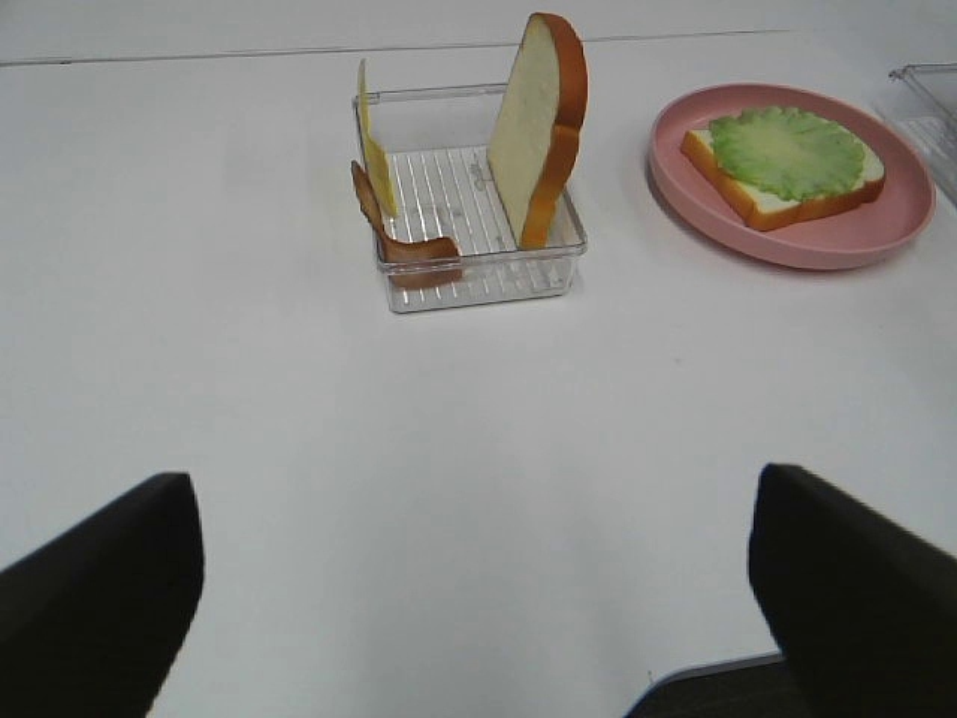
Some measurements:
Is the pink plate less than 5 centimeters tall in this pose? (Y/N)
Y
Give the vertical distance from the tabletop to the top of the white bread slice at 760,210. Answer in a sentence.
Its top is 2.9 centimeters up.
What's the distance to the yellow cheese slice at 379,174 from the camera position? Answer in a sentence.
Its depth is about 53.8 centimeters.
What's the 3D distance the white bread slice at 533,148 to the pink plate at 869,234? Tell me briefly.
Just about 26.2 centimeters.
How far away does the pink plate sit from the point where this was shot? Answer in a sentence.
That's 54.6 centimeters.
